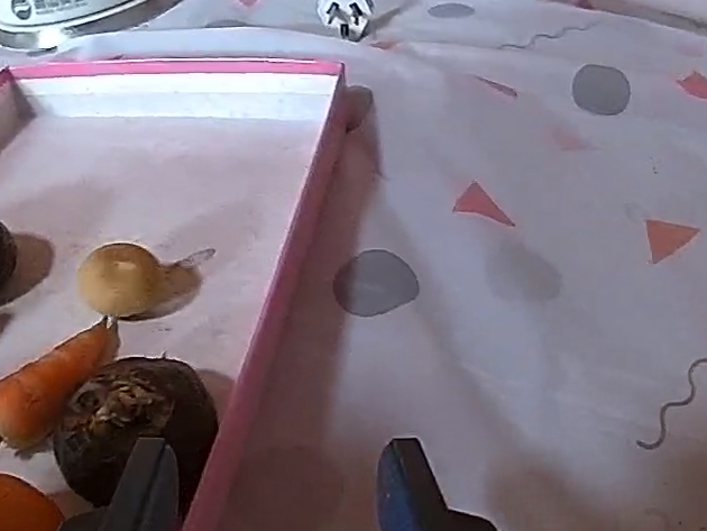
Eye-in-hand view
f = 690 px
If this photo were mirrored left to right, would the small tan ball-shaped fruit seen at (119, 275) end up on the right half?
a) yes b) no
a)
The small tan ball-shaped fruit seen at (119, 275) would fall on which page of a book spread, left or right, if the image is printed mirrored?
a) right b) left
a)
